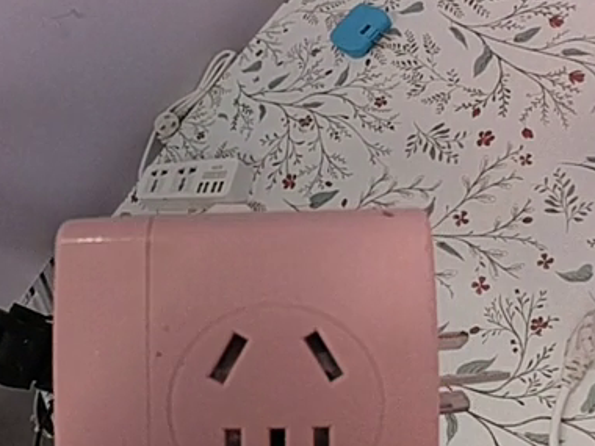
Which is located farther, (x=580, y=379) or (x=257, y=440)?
(x=580, y=379)

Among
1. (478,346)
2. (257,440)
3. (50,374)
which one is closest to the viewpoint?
(257,440)

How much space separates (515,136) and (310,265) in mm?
418

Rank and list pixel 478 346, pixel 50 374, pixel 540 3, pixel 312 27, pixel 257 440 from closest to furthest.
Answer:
pixel 257 440 < pixel 478 346 < pixel 540 3 < pixel 50 374 < pixel 312 27

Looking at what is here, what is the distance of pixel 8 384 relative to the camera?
19.36 inches

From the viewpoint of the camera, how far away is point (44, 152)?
0.66 meters

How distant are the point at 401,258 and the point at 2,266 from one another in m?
0.77

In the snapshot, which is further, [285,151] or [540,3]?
[285,151]

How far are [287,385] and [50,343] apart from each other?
1.764ft

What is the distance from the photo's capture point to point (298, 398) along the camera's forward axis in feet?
0.24

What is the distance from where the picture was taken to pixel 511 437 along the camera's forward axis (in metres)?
0.34

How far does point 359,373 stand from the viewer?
0.240 ft

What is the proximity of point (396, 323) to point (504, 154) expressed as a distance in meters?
0.41

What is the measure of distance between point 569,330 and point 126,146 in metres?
0.62

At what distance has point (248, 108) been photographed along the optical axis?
65.0 cm

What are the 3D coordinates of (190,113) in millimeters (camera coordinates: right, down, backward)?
(-146, -151, -713)

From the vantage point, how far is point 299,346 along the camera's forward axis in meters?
0.07

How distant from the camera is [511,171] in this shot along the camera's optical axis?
0.43 metres

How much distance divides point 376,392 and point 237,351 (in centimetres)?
2.1

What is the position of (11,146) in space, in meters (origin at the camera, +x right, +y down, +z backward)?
(-0.377, -0.101, -0.631)

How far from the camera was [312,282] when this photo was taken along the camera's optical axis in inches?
2.97

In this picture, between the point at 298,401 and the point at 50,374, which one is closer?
the point at 298,401

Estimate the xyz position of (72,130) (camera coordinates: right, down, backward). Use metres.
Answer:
(-0.305, -0.126, -0.675)
